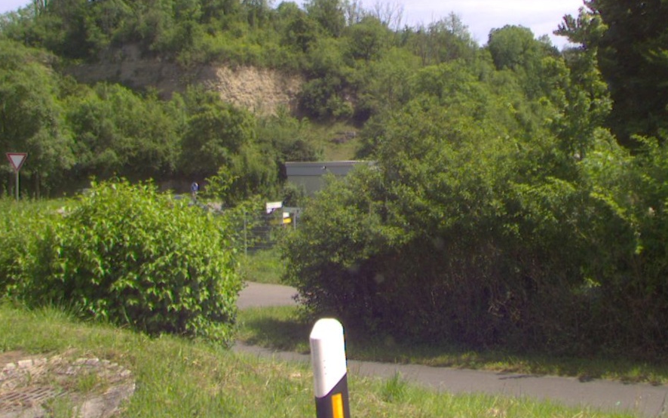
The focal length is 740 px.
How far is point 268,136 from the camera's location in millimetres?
78715

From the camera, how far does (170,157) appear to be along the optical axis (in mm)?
73814

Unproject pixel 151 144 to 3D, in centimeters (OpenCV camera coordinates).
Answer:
(-1791, -606, 7243)

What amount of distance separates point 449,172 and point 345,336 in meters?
3.86

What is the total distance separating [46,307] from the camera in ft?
27.8

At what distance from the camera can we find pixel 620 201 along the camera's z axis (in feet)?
36.5

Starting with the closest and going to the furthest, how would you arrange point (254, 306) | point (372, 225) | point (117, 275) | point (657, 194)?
point (117, 275) < point (657, 194) < point (372, 225) < point (254, 306)

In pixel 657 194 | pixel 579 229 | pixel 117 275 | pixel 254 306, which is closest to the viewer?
pixel 117 275

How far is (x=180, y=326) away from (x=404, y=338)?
263 inches

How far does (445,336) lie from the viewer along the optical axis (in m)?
13.4

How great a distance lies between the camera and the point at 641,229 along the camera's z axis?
1080 centimetres

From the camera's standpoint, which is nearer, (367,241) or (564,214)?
(564,214)

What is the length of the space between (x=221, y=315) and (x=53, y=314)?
7.64ft

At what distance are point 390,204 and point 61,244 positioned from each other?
7598 mm

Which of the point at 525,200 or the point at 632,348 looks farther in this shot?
the point at 525,200

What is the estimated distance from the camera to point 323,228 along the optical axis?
16281mm

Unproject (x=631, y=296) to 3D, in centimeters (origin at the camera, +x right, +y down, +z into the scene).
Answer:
(456, 130, 1139)

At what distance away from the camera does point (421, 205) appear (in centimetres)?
1337

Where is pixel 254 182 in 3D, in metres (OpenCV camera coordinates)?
(-3.45, -1.09, 32.07)

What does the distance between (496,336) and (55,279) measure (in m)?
7.75

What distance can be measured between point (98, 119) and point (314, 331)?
63.8 metres

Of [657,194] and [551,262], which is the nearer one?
[657,194]

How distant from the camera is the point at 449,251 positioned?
13446 millimetres
